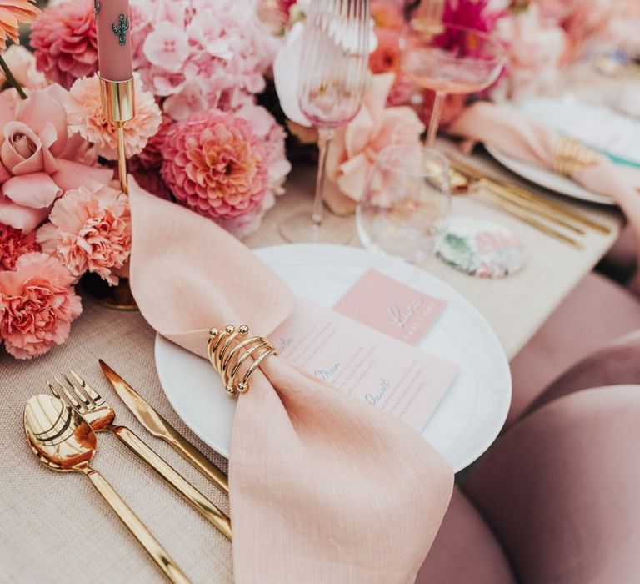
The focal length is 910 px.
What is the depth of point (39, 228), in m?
0.680
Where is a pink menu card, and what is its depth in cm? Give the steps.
Position in the image: (364, 362)
Endpoints: (281, 325), (441, 397)
Apparent size = sqrt((441 - 281)^2 + (397 - 325)^2) = 175 px
Real size ≈ 13.3 cm
Distance from the camera = focal length * real size / apparent size = 910 * 13.3 / 175 = 69.2 cm
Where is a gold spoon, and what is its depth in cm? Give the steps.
Position in the image: (76, 456)
Endpoints: (29, 400), (184, 583)
Apparent size = sqrt((184 - 29)^2 + (583 - 400)^2) = 240 px
Real size ≈ 16.0 cm
Distance from the camera = focal length * real size / apparent size = 910 * 16.0 / 240 = 60.7 cm
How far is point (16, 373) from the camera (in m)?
0.659
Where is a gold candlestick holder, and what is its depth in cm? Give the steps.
Position in the image: (120, 117)
Endpoints: (112, 307), (120, 82)
Apparent size = sqrt((120 - 112)^2 + (307 - 82)^2) = 225 px
Real size ≈ 15.7 cm
Distance from the camera = focal length * real size / apparent size = 910 * 15.7 / 225 = 63.5 cm
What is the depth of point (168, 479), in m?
0.598
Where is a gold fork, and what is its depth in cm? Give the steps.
Position in the image: (135, 443)
Endpoints: (55, 378), (230, 530)
Apparent size = sqrt((230 - 55)^2 + (530 - 378)^2) = 232 px
Real size ≈ 15.9 cm
Distance from the camera = focal length * real size / apparent size = 910 * 15.9 / 232 = 62.4 cm
